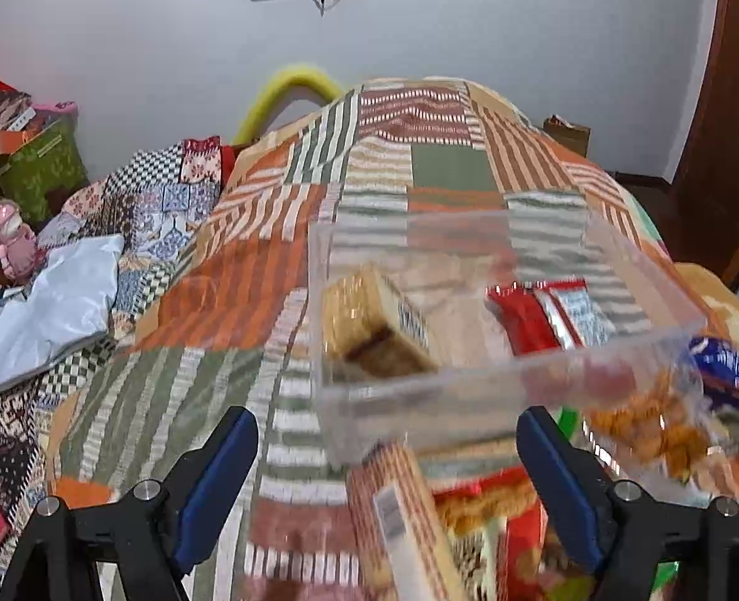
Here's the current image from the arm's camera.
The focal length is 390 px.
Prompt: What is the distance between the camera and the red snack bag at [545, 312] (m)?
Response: 0.26 meters

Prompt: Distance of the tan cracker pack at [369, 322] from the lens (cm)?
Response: 20 centimeters

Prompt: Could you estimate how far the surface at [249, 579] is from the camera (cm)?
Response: 16 centimeters

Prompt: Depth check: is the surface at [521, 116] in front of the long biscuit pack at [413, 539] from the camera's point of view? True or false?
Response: false

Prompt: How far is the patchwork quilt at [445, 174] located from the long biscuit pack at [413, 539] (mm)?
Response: 437 millimeters

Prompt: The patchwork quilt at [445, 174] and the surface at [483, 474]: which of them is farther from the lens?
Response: the patchwork quilt at [445, 174]

